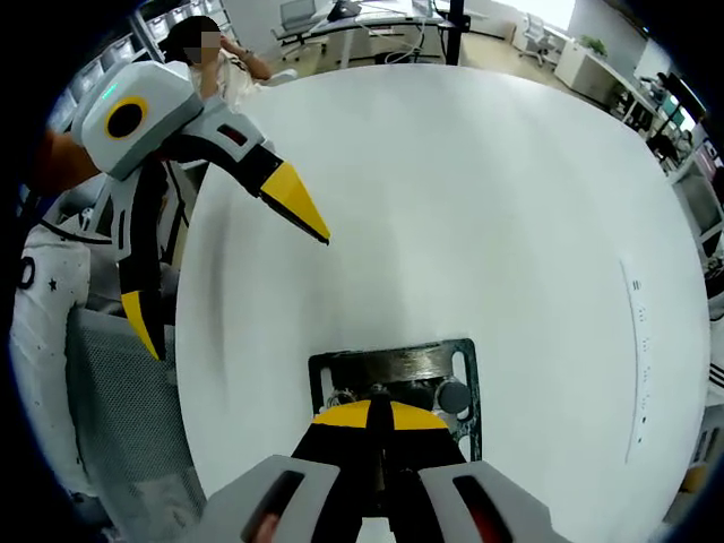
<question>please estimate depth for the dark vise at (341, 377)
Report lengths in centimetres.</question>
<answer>Roughly 14.7 cm</answer>
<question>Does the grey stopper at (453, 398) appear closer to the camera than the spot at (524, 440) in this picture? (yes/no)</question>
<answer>Yes</answer>
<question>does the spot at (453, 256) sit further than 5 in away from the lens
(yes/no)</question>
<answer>Yes</answer>
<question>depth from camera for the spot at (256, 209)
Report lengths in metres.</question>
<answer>Roughly 0.243 m</answer>
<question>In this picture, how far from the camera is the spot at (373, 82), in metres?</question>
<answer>Roughly 0.302 m</answer>
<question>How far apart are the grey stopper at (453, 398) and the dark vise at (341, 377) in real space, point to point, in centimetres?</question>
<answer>Roughly 7.2 cm</answer>
